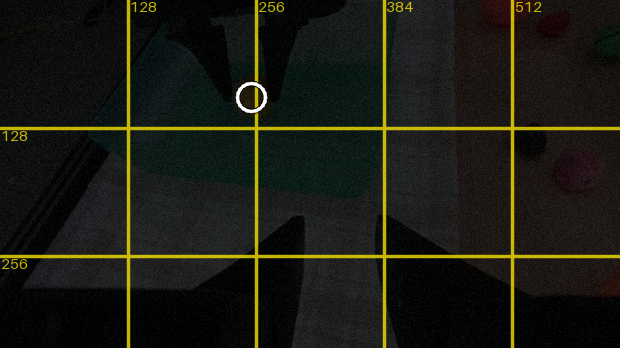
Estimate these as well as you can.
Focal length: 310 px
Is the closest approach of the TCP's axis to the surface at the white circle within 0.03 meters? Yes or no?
no
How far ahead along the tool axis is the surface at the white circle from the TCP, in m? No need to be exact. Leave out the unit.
0.21
